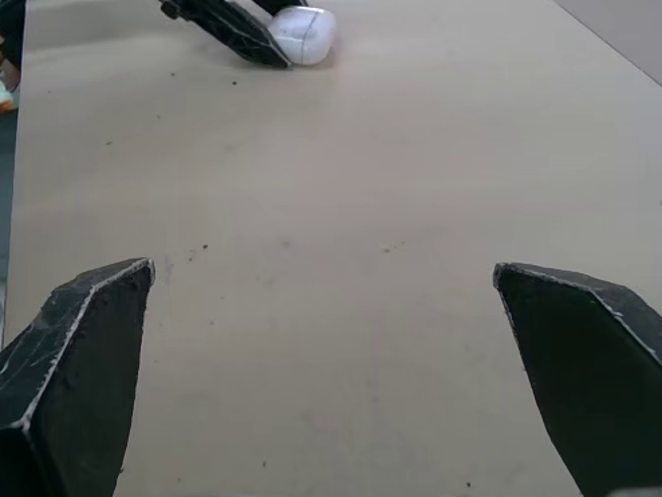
1. Which is the closer of the two, the small white case at (304, 35) or the spot at (558, 399)? Tell me briefly.
The spot at (558, 399), by the look of it.
2. Which is the closer of the two, the spot at (394, 369) or the spot at (264, 47)? Tell me briefly.
The spot at (394, 369), by the look of it.
3. Which is the closer of the two, the spot at (595, 312) or the spot at (326, 426)? Tell me briefly.
The spot at (595, 312), by the look of it.
